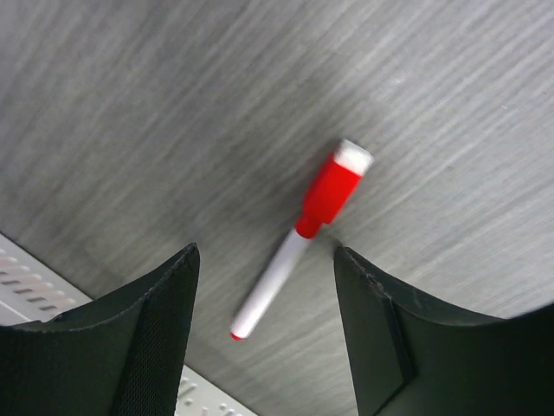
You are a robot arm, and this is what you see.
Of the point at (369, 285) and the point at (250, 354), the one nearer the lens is the point at (369, 285).
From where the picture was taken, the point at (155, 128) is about 13.2 centimeters away.
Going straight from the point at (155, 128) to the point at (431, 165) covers 10.8 centimeters.
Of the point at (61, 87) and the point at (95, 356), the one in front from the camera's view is the point at (95, 356).
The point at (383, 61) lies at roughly 11.6 centimeters from the camera.
